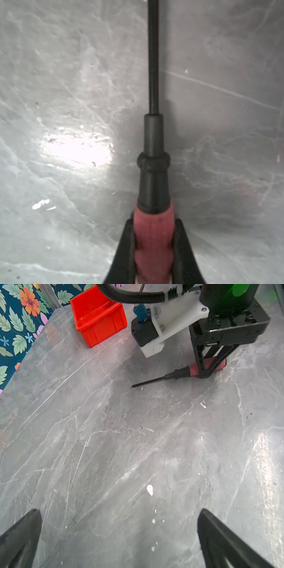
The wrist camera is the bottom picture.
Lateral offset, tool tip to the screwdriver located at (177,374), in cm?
Roughly 9.6 centimeters to the right.
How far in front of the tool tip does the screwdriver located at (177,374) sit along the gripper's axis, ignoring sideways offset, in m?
0.229 meters in the pointing direction.
